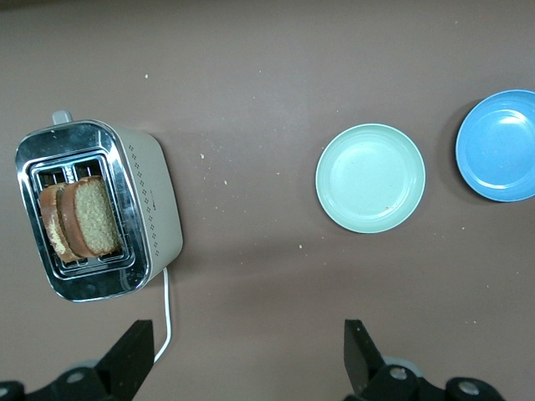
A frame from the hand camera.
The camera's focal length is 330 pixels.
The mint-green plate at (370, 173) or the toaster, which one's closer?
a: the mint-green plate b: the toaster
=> b
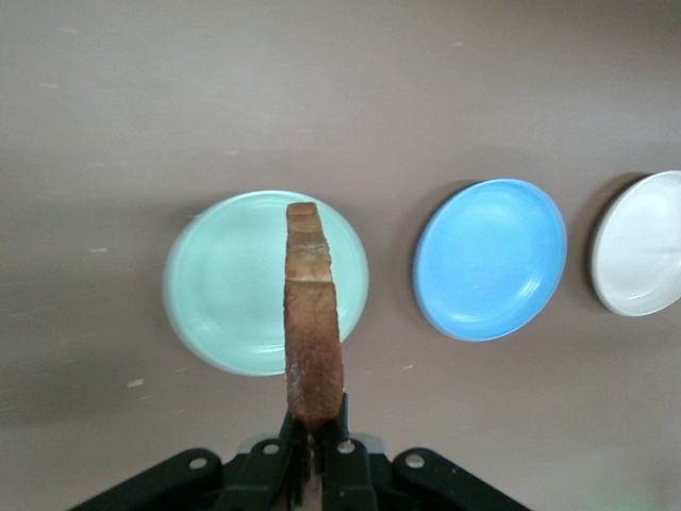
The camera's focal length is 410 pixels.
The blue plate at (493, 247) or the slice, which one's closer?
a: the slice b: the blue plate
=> a
